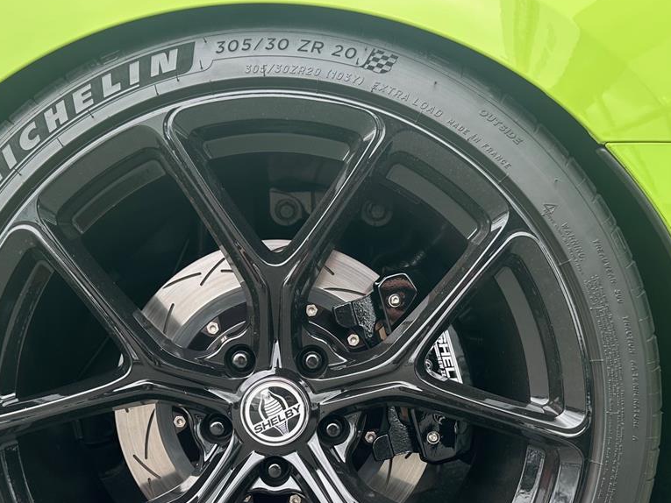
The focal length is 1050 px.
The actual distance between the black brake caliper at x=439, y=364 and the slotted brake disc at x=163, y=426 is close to 30 cm.
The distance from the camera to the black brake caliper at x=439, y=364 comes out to 113 cm.
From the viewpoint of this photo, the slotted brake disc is 111 cm away.
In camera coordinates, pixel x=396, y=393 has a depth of 100 cm.
